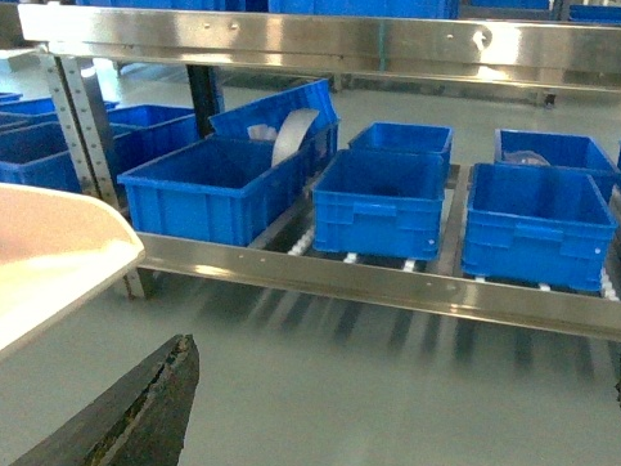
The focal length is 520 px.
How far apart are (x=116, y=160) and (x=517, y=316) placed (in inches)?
44.37

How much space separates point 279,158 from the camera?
159.4 centimetres

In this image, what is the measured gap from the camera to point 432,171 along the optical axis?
1553mm

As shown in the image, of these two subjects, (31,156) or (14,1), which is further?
(31,156)

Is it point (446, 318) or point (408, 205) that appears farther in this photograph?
point (446, 318)

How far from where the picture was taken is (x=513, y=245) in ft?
3.702

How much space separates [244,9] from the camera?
111.6cm

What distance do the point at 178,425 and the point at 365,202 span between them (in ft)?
3.730

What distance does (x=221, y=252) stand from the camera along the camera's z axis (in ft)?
4.249

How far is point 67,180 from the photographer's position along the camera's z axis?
1561 mm

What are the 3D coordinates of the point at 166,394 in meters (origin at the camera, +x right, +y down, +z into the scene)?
(-0.023, 0.026, 0.086)

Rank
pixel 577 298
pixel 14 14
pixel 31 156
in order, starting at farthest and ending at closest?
pixel 31 156
pixel 14 14
pixel 577 298

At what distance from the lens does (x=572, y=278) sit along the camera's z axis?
3.661 ft

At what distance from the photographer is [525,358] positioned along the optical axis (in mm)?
1398

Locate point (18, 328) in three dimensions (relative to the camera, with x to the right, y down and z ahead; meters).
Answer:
(-0.129, 0.043, 0.241)

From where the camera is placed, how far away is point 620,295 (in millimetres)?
1123

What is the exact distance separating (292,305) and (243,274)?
1.318ft

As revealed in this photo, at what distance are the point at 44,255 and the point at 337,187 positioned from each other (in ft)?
3.972

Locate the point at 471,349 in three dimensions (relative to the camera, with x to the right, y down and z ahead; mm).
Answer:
(458, 334, 1441)

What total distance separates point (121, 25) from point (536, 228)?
0.953 m

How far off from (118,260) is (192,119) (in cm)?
183.5

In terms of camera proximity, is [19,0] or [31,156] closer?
[19,0]

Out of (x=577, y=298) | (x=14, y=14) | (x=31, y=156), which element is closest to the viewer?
(x=577, y=298)
